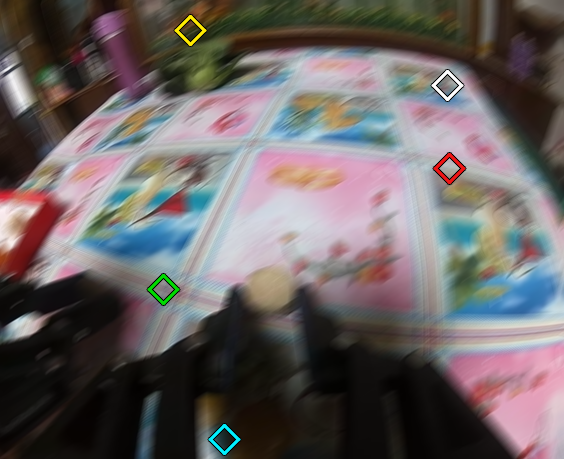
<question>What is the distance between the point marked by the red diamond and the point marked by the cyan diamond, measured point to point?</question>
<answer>My estimate is 24.6 cm.</answer>
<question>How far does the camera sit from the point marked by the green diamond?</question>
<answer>Maybe 13.6 cm.</answer>
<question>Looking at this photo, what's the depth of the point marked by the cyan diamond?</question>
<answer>Approximately 8.3 cm.</answer>
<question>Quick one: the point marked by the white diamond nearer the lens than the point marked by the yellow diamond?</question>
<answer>Yes</answer>
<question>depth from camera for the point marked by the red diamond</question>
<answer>Approximately 17.8 cm.</answer>
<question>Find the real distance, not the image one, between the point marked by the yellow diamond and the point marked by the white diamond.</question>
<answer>The distance is about 124.6 cm.</answer>
